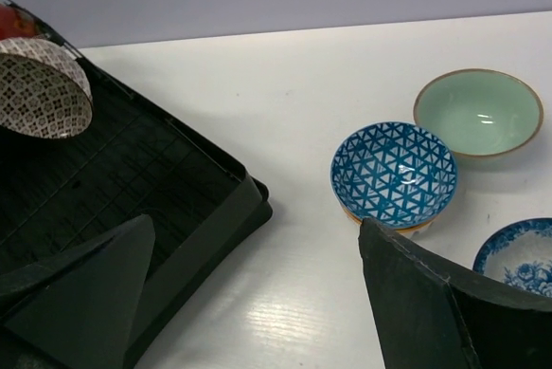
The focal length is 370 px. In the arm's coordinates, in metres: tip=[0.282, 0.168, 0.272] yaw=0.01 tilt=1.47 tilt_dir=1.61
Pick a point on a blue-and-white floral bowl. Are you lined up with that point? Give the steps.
Blue-and-white floral bowl: at (521, 257)
Where the gripper would land if it went straight down: (342, 344)
Offset right in the image ≈ 0.164 m
Offset up in the image ≈ 0.053 m
Image right, in the arm's axes = (cos(yaw), sin(yaw)) = (cos(0.01), sin(0.01)) = (1.000, 0.010)
Image up, in the arm's axes = (-sin(yaw), cos(yaw)) = (-0.010, 1.000)
Move = offset right * image right + offset up * image up = 0.164 * (1.000, 0.010) + 0.053 * (-0.010, 1.000) = (0.163, 0.055) m
New position = tip + move = (0.282, 0.168) + (0.163, 0.055) = (0.445, 0.223) m
Distance to move = sqrt(0.163^2 + 0.055^2) = 0.172 m
Lined up (within 0.02 m)? 0.172 >= 0.02, so no
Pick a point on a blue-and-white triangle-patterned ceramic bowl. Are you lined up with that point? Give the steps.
Blue-and-white triangle-patterned ceramic bowl: at (393, 170)
Where the gripper would land if it went straight down: (342, 344)
Offset right in the image ≈ 0.078 m
Offset up in the image ≈ 0.169 m
Image right, in the arm's axes = (cos(yaw), sin(yaw)) = (cos(0.01), sin(0.01)) = (1.000, 0.010)
Image up, in the arm's axes = (-sin(yaw), cos(yaw)) = (-0.010, 1.000)
Move = offset right * image right + offset up * image up = 0.078 * (1.000, 0.010) + 0.169 * (-0.010, 1.000) = (0.076, 0.170) m
New position = tip + move = (0.282, 0.168) + (0.076, 0.170) = (0.358, 0.338) m
Distance to move = sqrt(0.076^2 + 0.170^2) = 0.186 m
Lined up (within 0.02 m)? 0.186 >= 0.02, so no
